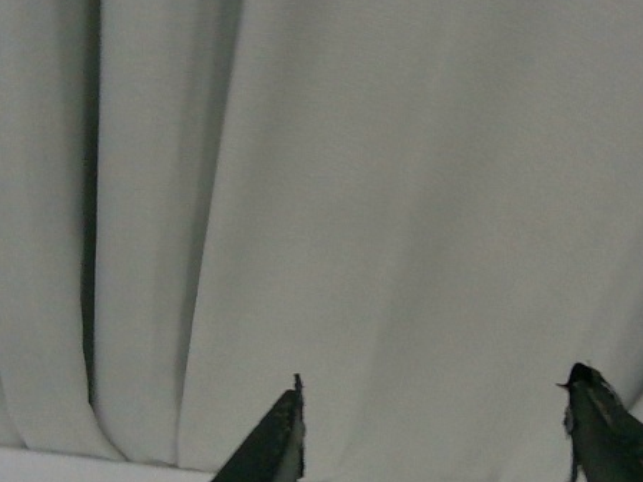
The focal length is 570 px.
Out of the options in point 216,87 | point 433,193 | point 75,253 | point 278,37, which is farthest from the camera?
point 75,253

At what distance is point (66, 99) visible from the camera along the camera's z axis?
0.311 meters

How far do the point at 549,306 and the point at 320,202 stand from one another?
174 millimetres

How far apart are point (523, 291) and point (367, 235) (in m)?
0.114

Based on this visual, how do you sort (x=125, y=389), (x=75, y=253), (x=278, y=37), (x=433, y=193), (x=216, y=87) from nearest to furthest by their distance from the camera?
(x=278, y=37)
(x=216, y=87)
(x=433, y=193)
(x=75, y=253)
(x=125, y=389)

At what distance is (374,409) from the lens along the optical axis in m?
0.435

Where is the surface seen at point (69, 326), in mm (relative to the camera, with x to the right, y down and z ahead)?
(-169, 58, 394)

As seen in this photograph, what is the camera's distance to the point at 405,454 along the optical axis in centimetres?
47.0

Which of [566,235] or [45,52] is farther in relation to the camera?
[566,235]

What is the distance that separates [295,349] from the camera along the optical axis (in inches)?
15.70

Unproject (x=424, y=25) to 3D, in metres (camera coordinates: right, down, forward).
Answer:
(0.051, -0.107, 0.283)

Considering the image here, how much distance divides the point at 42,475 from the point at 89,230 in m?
0.259

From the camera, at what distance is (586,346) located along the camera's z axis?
1.299 feet

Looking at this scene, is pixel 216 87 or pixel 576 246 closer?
pixel 216 87

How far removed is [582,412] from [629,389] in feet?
1.318

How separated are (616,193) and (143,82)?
272mm

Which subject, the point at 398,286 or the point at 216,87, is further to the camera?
the point at 398,286

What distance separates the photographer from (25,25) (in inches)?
11.22

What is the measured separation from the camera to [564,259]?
0.355m

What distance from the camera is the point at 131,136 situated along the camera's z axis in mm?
314

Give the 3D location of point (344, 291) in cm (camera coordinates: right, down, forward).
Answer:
(1.5, 3.3, 37.0)

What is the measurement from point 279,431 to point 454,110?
25.5 centimetres

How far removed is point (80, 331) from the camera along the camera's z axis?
401mm
